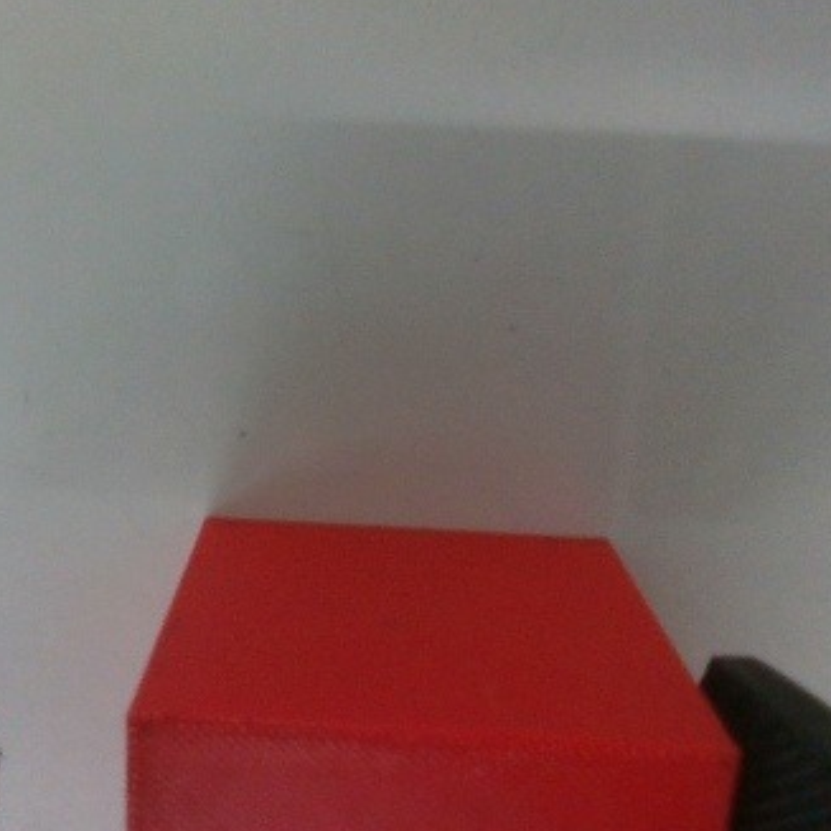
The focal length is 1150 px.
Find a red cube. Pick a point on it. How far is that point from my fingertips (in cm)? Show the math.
Where the fingertips would meet: pixel (337, 740), depth ≈ 11.9 cm
Red cube: pixel (425, 702), depth ≈ 10.2 cm
Ahead = object depth - fingertip depth = 10.2 - 11.9 = -1.7 cm
Right of the fingertips ≈ 0.7 cm
Down from the fingertips ≈ -0.8 cm
Straight-line distance = √(ahead² + right² + down²) = √((-1.7)² + 0.7² + (-0.8)²) = 2.0 cm
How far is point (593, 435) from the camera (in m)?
0.14
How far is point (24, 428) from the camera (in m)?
0.14
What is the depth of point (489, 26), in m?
0.13
